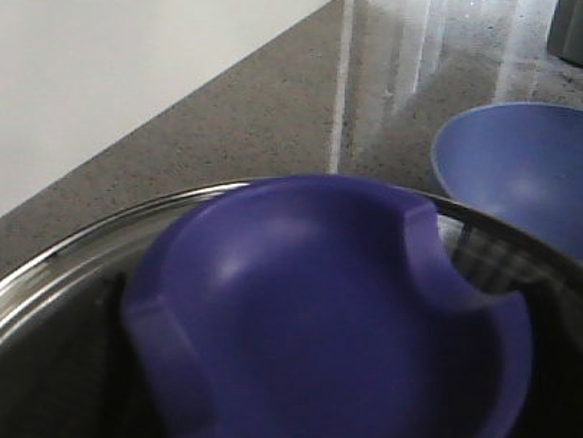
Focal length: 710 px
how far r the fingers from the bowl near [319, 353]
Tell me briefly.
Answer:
Distance from the claw tips to the bowl near [319, 353] is estimated at 8 millimeters.
